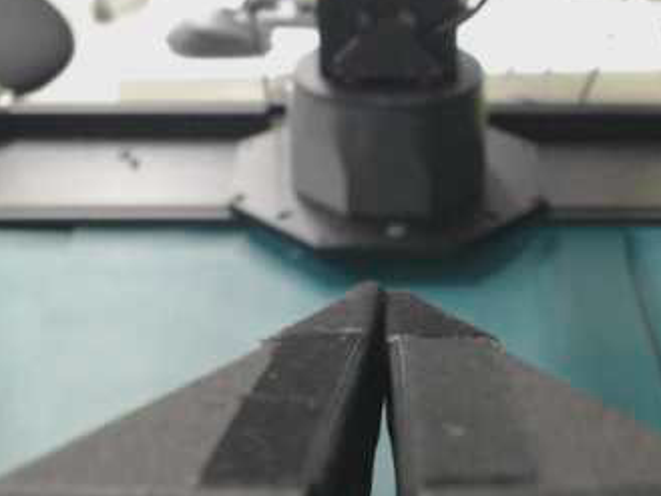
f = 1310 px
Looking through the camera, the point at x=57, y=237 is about 72 cm away.
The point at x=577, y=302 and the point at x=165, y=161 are 28 cm apart.
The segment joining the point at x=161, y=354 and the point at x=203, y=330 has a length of 3 cm.
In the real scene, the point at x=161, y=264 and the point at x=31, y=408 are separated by 13 cm, point to point.
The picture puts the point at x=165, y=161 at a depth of 80 cm.
